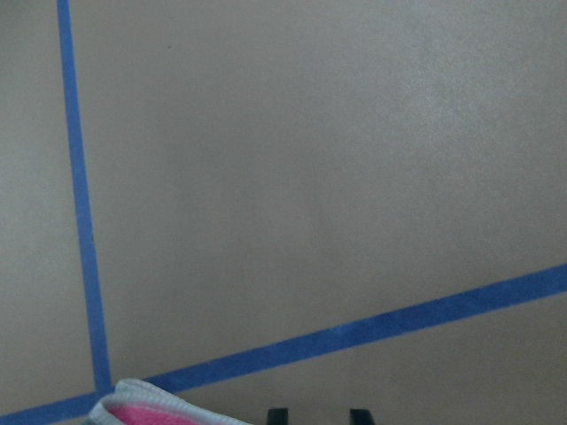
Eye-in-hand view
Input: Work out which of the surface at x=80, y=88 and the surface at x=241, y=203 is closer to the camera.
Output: The surface at x=241, y=203.
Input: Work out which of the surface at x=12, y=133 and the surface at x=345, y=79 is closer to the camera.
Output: The surface at x=345, y=79.
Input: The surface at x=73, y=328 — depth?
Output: 22.3 cm.
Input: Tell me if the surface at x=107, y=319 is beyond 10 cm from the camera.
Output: Yes.
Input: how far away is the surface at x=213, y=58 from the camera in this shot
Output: 23.7 cm.
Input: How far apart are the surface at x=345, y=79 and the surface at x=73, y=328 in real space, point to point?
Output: 19.7 cm.
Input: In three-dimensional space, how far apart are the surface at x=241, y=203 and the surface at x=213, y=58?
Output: 9.1 cm.
